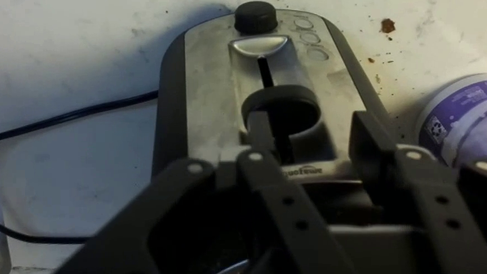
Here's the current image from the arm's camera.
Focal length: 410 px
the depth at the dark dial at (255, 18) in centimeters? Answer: 25.9 cm
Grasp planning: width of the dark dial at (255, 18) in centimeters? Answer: 2.7 cm
